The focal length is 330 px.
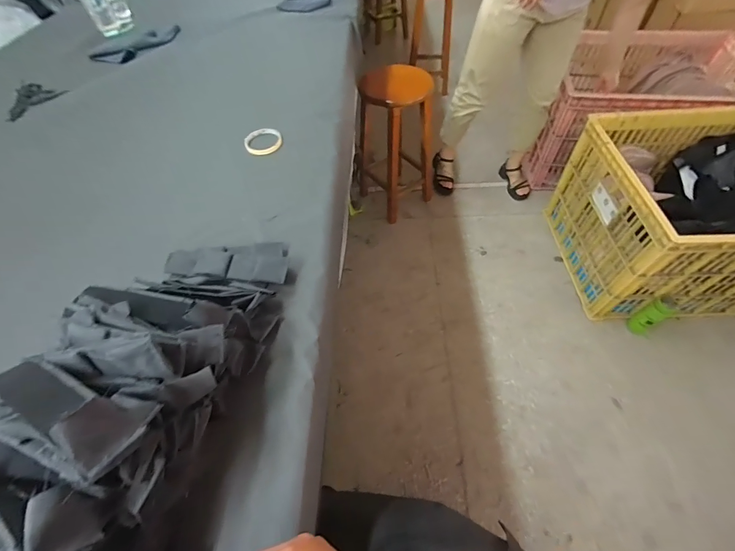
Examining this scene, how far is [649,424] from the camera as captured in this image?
4.081ft

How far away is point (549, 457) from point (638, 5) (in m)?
1.785

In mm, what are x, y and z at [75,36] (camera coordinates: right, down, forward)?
(-1060, -870, 1217)

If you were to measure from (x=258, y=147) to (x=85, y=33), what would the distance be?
3.591ft

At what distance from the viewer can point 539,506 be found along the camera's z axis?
1042 millimetres

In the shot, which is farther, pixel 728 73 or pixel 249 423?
pixel 728 73

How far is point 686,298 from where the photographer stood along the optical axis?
4.184 ft

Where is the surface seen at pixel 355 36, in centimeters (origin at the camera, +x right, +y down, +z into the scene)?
(-4.6, -87.9, 123.0)

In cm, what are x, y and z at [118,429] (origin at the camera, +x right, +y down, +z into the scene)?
(-21.9, 13.5, 29.4)

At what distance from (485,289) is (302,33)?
125.2 centimetres

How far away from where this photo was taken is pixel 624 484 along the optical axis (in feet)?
3.498

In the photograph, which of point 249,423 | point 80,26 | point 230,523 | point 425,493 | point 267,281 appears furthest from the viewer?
point 80,26

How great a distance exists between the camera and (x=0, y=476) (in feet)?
1.014

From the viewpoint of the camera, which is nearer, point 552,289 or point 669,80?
point 552,289

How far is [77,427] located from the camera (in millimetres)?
262

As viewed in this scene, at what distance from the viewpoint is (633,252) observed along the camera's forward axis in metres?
1.175

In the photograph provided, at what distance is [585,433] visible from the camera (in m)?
1.154

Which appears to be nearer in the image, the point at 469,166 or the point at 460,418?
the point at 460,418

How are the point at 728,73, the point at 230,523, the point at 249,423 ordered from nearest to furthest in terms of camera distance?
the point at 230,523, the point at 249,423, the point at 728,73

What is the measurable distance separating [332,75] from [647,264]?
117.9cm

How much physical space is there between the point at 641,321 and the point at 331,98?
1412mm

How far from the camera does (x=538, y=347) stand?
1.349 meters

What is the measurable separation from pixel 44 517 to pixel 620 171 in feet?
5.283
